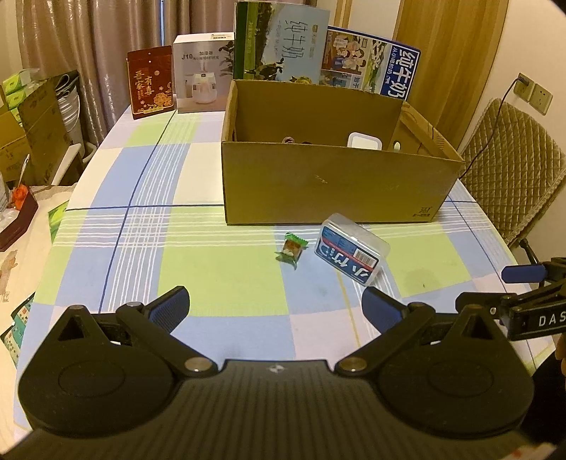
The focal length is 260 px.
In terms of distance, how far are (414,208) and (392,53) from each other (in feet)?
1.538

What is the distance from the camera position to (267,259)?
0.329m

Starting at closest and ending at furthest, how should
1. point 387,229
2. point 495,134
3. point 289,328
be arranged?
point 289,328, point 387,229, point 495,134

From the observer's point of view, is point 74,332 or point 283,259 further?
point 283,259

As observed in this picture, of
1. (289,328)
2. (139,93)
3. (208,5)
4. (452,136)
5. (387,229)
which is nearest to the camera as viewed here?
(289,328)

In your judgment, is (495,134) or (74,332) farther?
(495,134)

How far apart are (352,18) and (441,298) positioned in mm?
1032

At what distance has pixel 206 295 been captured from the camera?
0.285m

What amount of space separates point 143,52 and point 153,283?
49.9 centimetres

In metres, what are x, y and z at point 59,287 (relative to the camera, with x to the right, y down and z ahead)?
(-0.286, 0.082, 0.254)

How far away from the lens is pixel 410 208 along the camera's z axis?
0.369 m

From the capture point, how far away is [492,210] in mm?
726

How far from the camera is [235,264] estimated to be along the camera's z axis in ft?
1.047

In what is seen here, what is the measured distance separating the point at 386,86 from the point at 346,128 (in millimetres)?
286

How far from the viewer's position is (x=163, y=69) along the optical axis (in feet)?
1.609

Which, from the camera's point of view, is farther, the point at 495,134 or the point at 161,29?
the point at 161,29

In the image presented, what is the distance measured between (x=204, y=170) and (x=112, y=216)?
0.174 m

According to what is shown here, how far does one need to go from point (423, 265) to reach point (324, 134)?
31.0 cm

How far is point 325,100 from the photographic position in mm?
441

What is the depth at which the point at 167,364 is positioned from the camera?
6.1 cm

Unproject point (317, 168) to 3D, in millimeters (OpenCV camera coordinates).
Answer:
(47, -65, 296)

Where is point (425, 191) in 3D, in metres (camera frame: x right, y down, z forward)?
(0.219, -0.049, 0.342)

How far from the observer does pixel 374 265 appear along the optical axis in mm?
284
